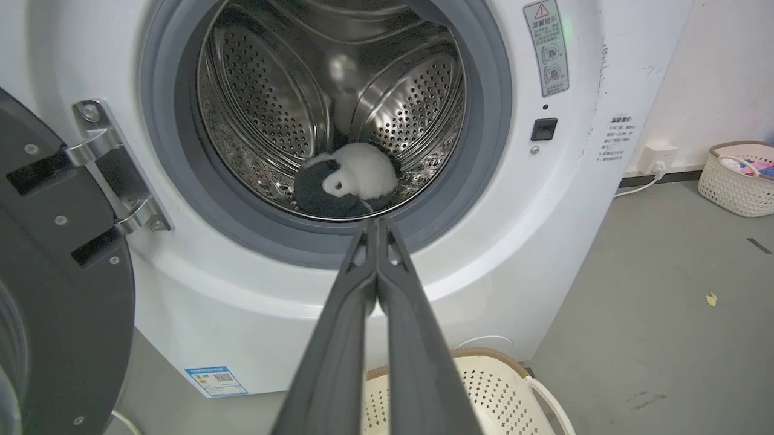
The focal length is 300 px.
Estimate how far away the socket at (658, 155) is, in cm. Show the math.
Physical span ≈ 11.2 cm
Edges: (649, 174), (665, 142)
Apparent span = √((665 − 649)² + (174 − 142)²) = 36 px
Distance from the camera = focal length × physical span ÷ apparent span = 300 × 11.2 ÷ 36 = 93.3 cm
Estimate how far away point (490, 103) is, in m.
0.27
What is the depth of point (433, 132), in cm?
67.6
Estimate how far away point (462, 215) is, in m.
0.35
